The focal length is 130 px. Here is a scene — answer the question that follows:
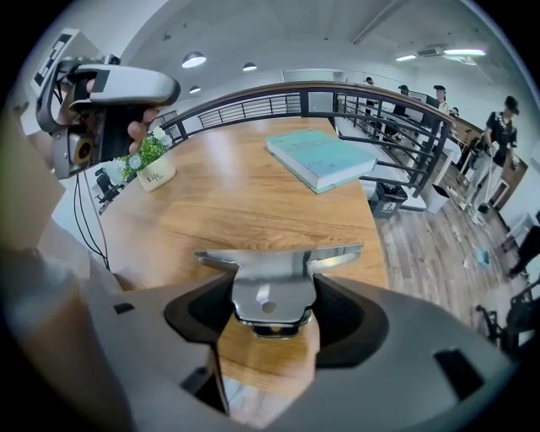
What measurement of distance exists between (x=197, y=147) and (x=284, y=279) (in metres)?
0.692

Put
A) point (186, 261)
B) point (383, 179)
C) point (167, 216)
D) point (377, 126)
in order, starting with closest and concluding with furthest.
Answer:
point (186, 261), point (167, 216), point (383, 179), point (377, 126)

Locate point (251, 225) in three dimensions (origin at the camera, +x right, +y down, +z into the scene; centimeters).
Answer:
(-3.1, 1.8, 18.2)

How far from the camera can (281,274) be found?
0.083 m

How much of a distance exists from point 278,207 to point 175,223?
7.62 inches

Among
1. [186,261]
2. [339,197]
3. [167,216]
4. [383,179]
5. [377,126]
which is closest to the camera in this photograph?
[186,261]

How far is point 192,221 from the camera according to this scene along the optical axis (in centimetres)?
20.1

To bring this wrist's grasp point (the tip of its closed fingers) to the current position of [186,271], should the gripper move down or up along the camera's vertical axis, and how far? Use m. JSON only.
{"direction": "down", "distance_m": 0.025}

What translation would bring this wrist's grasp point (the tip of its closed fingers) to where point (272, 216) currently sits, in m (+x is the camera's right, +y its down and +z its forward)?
(0.006, -0.048, 0.081)

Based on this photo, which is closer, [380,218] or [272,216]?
[272,216]

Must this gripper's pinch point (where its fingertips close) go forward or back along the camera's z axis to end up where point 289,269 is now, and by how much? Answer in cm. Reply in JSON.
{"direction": "back", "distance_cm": 2.0}

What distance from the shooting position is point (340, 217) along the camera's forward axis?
0.564ft

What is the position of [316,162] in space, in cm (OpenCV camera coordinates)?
(7.8, -9.1, 21.3)

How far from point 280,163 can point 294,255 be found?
24.9cm

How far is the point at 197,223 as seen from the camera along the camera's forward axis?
7.77 inches

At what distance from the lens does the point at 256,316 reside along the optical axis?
58mm

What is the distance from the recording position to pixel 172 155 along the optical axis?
1.760ft

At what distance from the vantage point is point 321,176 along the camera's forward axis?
0.186m

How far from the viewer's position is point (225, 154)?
381 millimetres

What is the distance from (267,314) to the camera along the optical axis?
0.059m

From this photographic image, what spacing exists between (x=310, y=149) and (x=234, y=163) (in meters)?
0.199

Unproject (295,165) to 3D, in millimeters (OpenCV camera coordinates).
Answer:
(43, -92, 236)

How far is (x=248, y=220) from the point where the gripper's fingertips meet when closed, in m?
0.097

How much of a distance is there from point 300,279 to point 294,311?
22mm

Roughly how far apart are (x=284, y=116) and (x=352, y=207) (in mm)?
966

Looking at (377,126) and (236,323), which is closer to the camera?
(236,323)

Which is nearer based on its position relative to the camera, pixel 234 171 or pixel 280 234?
pixel 280 234
